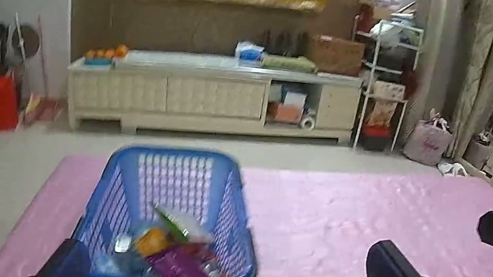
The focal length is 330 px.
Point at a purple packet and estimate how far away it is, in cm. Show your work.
Pixel: (172, 264)
Endpoints: (146, 261), (199, 263)
Apparent size = √((199 - 146)² + (263 - 261)²) = 53 px
True size ≈ 6.1 cm
Depth = focal length × true size / apparent size = 330 × 6.1 / 53 = 38.0 cm
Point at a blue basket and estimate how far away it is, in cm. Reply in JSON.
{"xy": [195, 182], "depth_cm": 48.5}
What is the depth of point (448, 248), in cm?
49.1
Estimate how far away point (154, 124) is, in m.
1.763
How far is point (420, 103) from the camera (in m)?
1.788
